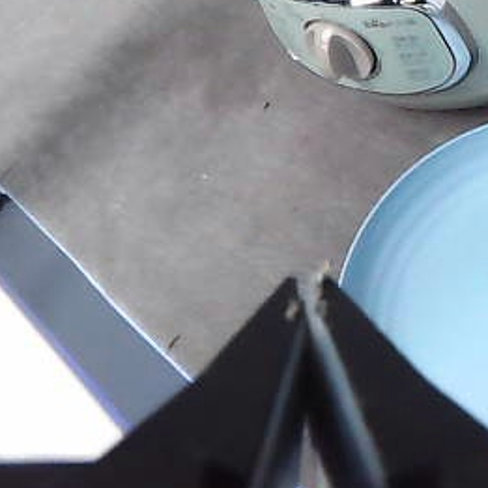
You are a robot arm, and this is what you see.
Query: How wide is the knob, so I know how far to open the claw? Tell me briefly.
Result: Maybe 1.6 inches.
